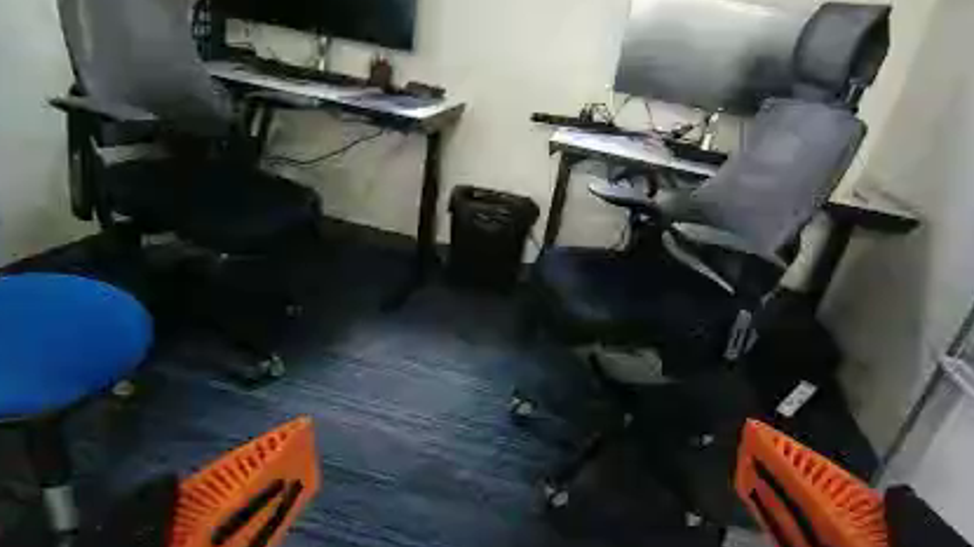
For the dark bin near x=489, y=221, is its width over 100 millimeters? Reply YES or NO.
YES.
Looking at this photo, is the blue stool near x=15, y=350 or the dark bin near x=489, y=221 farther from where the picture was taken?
dark bin
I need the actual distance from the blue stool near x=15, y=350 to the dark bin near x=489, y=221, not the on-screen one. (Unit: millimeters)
1742
